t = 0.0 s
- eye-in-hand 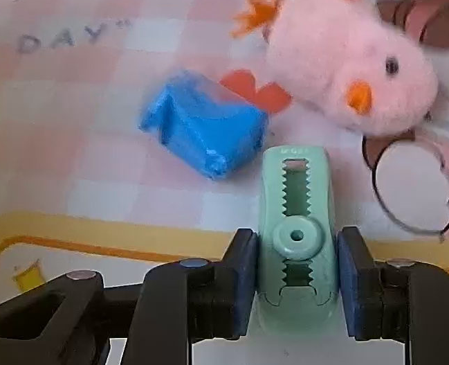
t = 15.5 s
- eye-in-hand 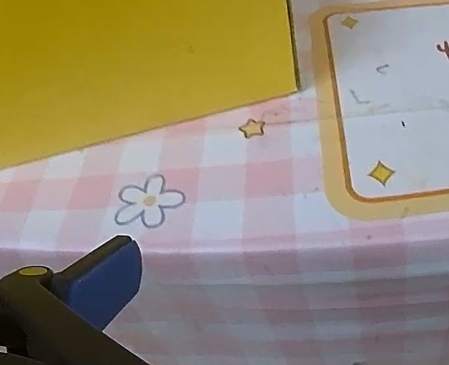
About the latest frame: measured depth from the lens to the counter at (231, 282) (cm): 26.5
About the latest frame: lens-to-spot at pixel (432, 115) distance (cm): 28.2
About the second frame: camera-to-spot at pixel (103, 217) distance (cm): 28.2
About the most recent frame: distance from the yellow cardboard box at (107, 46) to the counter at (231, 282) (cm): 14.0
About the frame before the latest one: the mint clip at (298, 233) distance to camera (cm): 14.6
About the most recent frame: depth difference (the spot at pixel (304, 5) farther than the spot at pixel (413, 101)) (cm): 9.9
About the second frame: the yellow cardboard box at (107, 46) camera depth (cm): 26.7
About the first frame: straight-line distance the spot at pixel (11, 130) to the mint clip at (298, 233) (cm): 13.9
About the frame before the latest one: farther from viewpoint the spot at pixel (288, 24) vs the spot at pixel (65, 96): spot at pixel (65, 96)
